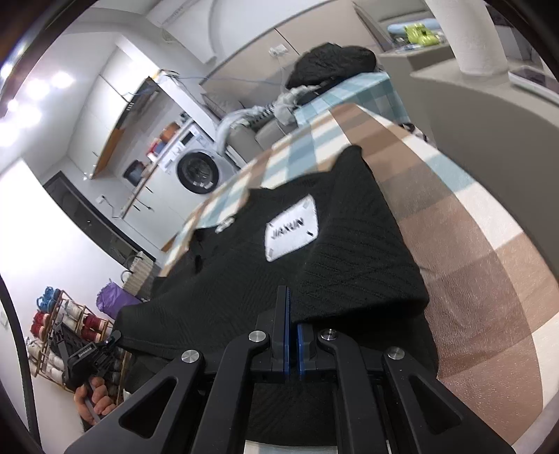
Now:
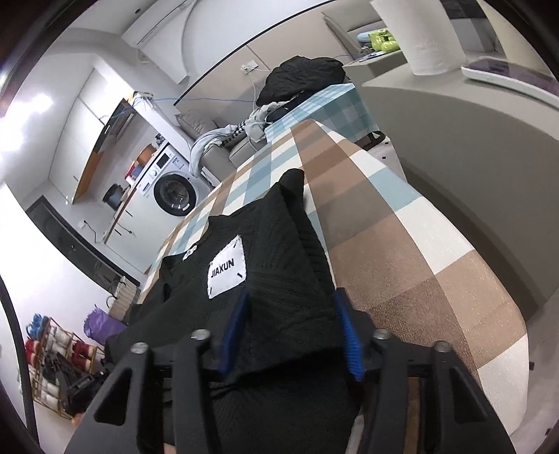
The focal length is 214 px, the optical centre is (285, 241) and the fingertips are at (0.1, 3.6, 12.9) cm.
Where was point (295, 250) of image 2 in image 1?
[381, 203]
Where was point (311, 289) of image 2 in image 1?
[398, 240]
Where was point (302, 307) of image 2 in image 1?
[388, 254]
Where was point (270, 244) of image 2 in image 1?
[355, 194]
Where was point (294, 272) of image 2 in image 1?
[381, 221]
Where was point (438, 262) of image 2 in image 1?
[496, 239]
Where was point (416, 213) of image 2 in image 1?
[473, 195]
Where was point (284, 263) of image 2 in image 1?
[371, 211]
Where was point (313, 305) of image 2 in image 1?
[399, 254]
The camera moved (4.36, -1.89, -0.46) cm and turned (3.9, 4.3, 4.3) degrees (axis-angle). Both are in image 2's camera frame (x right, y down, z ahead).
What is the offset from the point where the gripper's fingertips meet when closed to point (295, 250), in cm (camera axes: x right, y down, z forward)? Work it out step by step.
Match in image 1: (381, 203)
Lens distortion: too large to triangulate
Depth ≈ 14.0 cm
Right of the camera = (x - centre x) · depth / focal length = (295 - 285) · 14.0 / 214 = 0.7 cm
Down from the camera = (y - centre y) · depth / focal length = (250 - 241) · 14.0 / 214 = 0.6 cm
Offset = (right, down, depth) - fingertips = (0.7, 0.6, 14.0) - (0.1, 3.6, 12.9) = (0.6, -3.0, 1.1) cm
Between the fingers? no
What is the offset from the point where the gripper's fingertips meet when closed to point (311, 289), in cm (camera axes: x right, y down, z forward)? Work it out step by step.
Match in image 1: (398, 240)
Lens distortion: too large to triangulate
Depth ≈ 11.9 cm
Right of the camera = (x - centre x) · depth / focal length = (311 - 285) · 11.9 / 214 = 1.4 cm
Down from the camera = (y - centre y) · depth / focal length = (289 - 241) · 11.9 / 214 = 2.7 cm
Offset = (right, down, depth) - fingertips = (1.4, 2.7, 11.9) - (0.1, 3.6, 12.9) = (1.3, -0.9, -1.0) cm
Between the fingers? maybe
